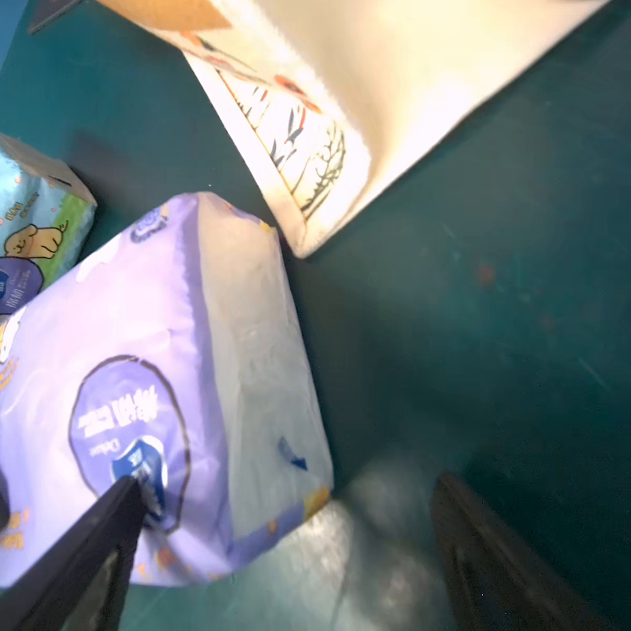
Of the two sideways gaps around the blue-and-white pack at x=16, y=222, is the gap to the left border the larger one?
no
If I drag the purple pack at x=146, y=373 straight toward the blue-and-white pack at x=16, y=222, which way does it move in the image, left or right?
left
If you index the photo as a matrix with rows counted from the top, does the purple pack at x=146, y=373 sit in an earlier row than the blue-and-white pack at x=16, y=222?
no
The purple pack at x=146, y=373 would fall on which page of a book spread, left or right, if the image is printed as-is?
left
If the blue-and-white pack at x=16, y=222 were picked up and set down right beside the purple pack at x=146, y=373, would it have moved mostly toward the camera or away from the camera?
toward the camera
